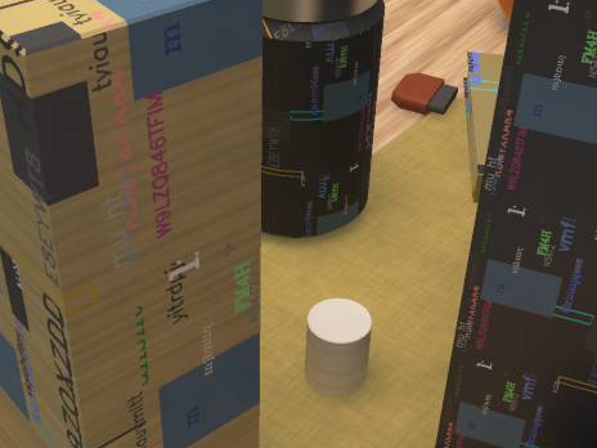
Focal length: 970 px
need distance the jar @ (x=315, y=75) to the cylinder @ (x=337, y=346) ~113 millimetres
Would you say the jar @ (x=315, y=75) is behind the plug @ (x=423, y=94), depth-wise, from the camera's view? no
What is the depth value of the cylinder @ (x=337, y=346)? ~365 millimetres
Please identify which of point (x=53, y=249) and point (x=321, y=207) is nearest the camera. point (x=53, y=249)
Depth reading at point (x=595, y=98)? ~236 millimetres
